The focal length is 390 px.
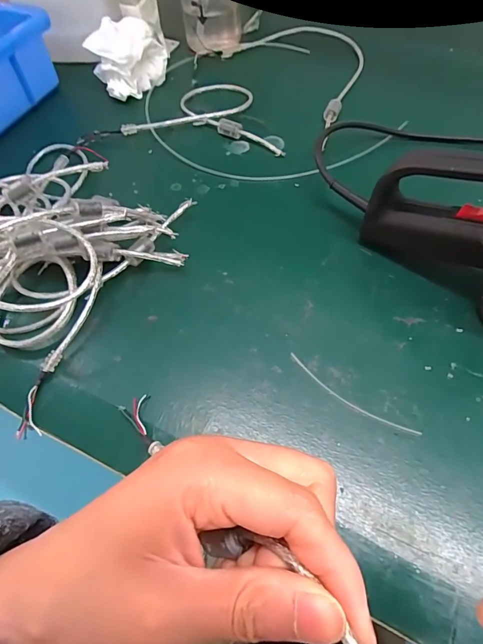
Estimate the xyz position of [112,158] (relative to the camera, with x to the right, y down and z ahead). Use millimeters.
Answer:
(-142, -180, 435)

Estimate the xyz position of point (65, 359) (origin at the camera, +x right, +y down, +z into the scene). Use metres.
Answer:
(-0.142, 0.030, 0.319)

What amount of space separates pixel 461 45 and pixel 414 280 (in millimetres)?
386

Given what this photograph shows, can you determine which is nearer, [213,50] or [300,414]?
[300,414]

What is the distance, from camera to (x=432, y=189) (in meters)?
0.41

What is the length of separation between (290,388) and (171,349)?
0.10m

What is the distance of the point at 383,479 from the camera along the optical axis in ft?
0.87

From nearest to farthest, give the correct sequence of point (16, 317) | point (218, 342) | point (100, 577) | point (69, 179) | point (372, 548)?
1. point (100, 577)
2. point (372, 548)
3. point (218, 342)
4. point (16, 317)
5. point (69, 179)

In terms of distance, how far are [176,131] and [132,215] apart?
156 mm

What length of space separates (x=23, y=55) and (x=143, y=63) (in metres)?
0.13

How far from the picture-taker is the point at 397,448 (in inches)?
10.87

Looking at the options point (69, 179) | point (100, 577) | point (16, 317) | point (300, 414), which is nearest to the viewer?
point (100, 577)

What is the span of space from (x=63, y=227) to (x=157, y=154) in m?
0.18

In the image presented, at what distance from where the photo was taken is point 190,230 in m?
0.38

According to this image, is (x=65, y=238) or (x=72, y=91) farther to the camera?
(x=72, y=91)

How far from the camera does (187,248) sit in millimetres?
368

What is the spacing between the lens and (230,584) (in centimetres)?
12.0

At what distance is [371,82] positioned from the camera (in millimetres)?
499

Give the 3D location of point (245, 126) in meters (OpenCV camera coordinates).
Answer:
(0.005, -0.220, 0.445)

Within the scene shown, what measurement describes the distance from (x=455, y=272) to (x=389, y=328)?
83 millimetres

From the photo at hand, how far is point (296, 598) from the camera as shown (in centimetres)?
11.4

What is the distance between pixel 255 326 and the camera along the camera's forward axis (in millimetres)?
328

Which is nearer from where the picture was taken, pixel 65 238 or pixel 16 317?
pixel 65 238
